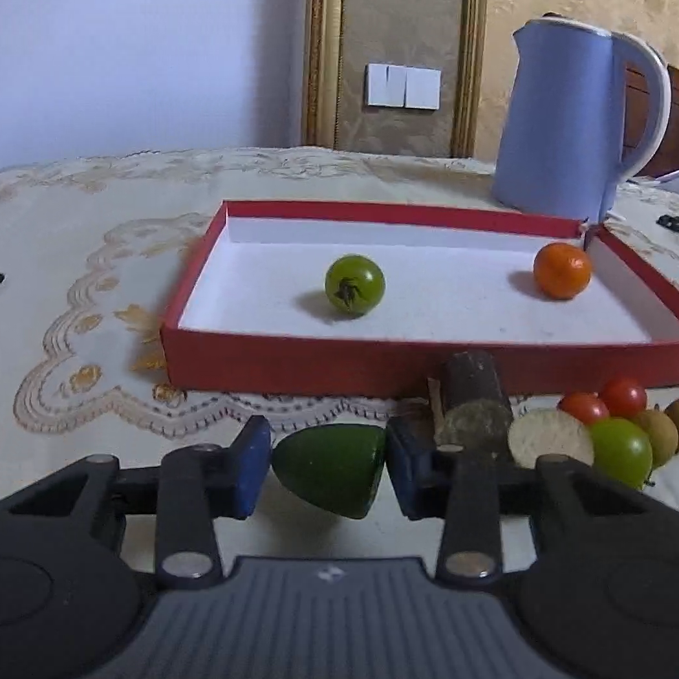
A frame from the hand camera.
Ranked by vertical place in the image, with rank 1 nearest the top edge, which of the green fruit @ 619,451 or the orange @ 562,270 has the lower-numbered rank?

the orange

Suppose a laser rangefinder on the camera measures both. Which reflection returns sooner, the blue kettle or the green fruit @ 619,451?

the green fruit

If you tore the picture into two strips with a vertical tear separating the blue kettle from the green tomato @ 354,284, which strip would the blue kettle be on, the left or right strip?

right

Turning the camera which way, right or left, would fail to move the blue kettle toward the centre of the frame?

left

